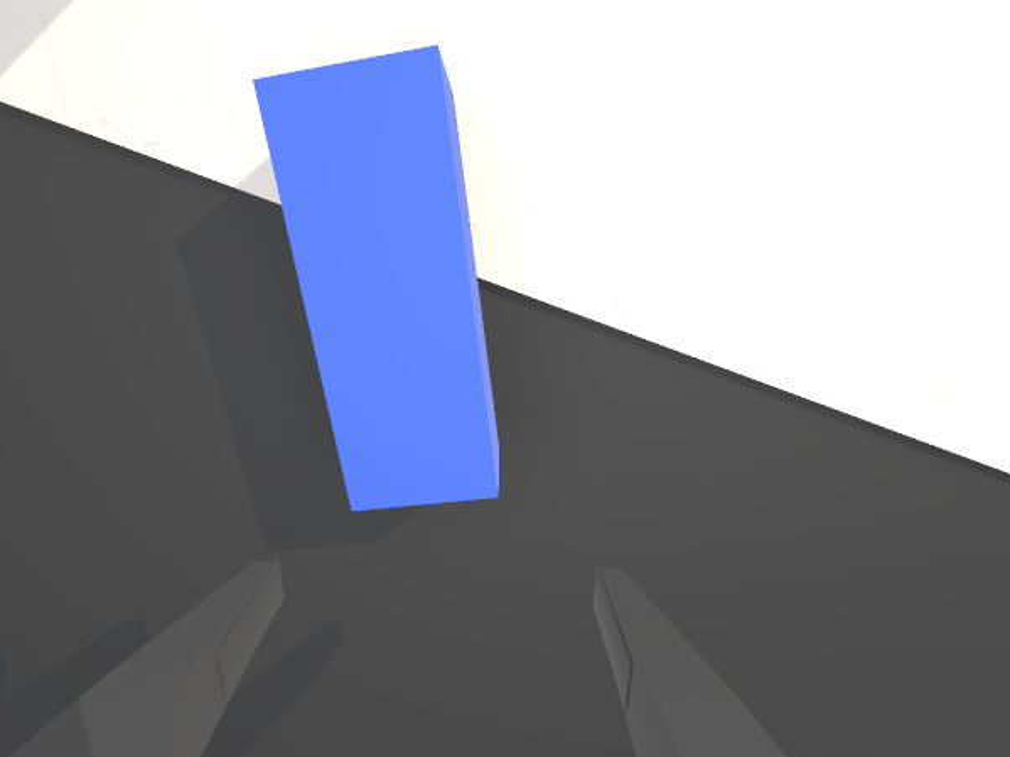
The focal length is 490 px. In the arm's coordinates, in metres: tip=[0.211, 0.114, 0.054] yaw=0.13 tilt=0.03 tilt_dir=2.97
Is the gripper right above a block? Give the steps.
Block: pixel (386, 273)
Where the gripper would land: (463, 450)
Error right in the image ≈ -0.018 m
Error up in the image ≈ 0.065 m
Image right, in the arm's axes = (cos(yaw), sin(yaw)) = (cos(0.13), sin(0.13)) = (0.992, 0.130)
Image up, in the arm's axes = (-sin(yaw), cos(yaw)) = (-0.130, 0.992)
Move = error right * image right + error up * image up = -0.018 * (0.992, 0.130) + 0.065 * (-0.130, 0.992) = (-0.026, 0.062) m
New position = tip + move = (0.211, 0.114) + (-0.026, 0.062) = (0.185, 0.176) m
Length of the move = sqrt((-0.026)^2 + 0.062^2) = 0.067 m
Lined up (within 0.02 m)? 0.067 >= 0.02, so no
